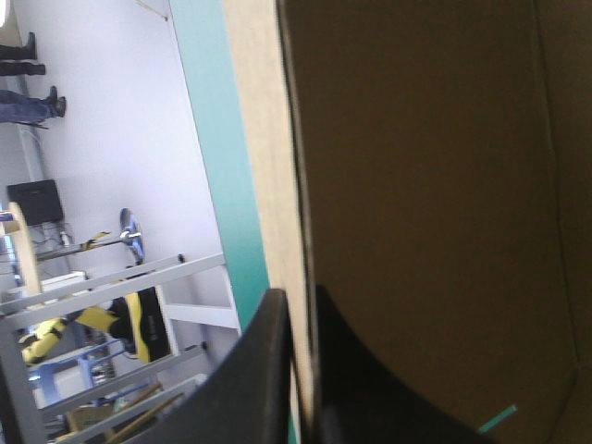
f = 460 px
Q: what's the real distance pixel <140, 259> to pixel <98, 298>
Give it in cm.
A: 162.1 centimeters
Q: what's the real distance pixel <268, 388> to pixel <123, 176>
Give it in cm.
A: 314.5 centimeters
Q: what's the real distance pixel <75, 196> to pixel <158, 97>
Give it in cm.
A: 194.2 centimeters
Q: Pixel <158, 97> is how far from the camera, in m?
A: 2.424 meters
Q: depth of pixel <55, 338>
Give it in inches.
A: 114.3 inches
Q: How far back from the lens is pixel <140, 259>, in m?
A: 3.062 meters
